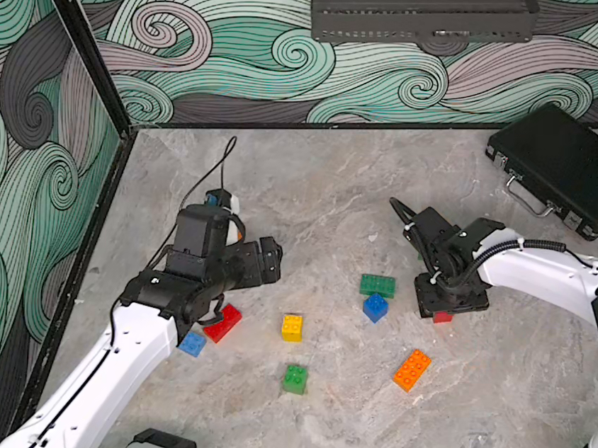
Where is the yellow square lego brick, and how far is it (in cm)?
(292, 326), 88.0 cm
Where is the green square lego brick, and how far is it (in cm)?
(294, 378), 82.1 cm
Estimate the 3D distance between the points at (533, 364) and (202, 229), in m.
0.611
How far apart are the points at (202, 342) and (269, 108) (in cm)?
57.0
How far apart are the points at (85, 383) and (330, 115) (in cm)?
87.8
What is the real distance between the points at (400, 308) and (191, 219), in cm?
46.5
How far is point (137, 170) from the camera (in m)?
1.155
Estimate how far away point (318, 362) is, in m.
0.878
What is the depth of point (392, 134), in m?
1.227
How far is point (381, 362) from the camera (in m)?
0.875
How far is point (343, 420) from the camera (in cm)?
82.0
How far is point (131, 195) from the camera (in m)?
1.112
